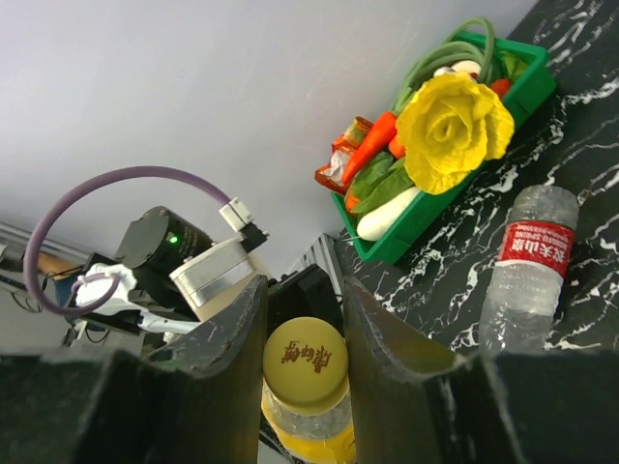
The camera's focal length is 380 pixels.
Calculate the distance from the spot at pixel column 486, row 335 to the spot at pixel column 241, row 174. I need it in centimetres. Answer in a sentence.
Measured in 3D, the distance from the spot at pixel column 486, row 335 to the spot at pixel column 241, row 174 is 54.5 centimeters.
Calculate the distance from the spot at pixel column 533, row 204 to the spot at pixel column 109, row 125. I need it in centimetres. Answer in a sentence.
Measured in 3D, the distance from the spot at pixel column 533, row 204 to the spot at pixel column 109, row 125 is 67.7 centimeters.
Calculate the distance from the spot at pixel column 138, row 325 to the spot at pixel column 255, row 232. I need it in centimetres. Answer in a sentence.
Measured in 3D, the distance from the spot at pixel column 138, row 325 to the spot at pixel column 255, row 232 is 40.9 centimeters.
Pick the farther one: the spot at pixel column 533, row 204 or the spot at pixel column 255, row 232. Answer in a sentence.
Of the spot at pixel column 533, row 204 and the spot at pixel column 255, row 232, the more remote from the camera is the spot at pixel column 533, row 204.
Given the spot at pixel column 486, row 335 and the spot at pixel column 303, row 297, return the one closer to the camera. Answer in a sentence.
Of the spot at pixel column 303, row 297 and the spot at pixel column 486, row 335, the one nearer the lens is the spot at pixel column 303, row 297.
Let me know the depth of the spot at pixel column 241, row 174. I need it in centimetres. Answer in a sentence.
The spot at pixel column 241, row 174 is at a depth of 76.3 centimeters.
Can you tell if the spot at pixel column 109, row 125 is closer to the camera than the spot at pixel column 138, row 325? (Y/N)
N
